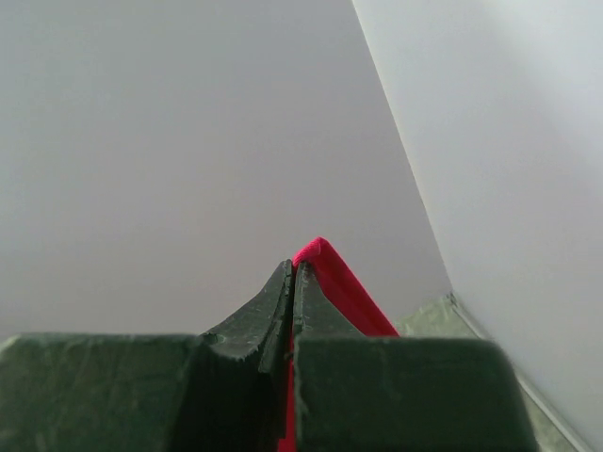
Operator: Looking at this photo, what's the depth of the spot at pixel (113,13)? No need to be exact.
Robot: Somewhere near 26 inches.
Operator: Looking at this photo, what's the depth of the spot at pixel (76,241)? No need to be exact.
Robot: Somewhere near 32 inches.
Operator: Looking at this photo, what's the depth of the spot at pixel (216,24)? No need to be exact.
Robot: Somewhere near 27 inches.
